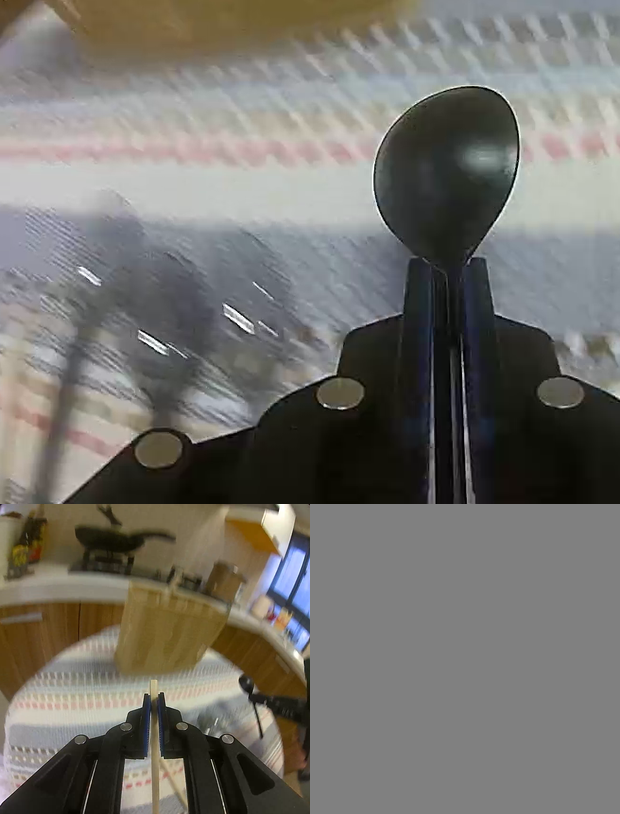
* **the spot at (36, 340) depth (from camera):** 0.24 meters
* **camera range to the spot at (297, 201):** 0.21 meters
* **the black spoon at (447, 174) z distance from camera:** 0.13 meters
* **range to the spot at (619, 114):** 0.18 meters
